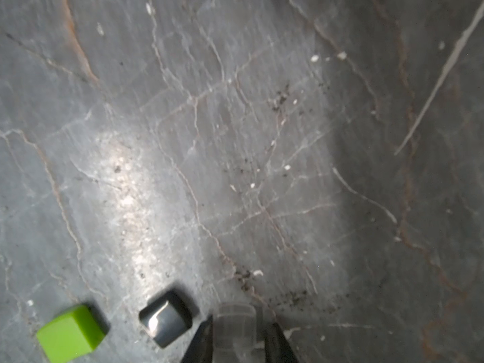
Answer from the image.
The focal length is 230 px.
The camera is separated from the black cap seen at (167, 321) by four inches.
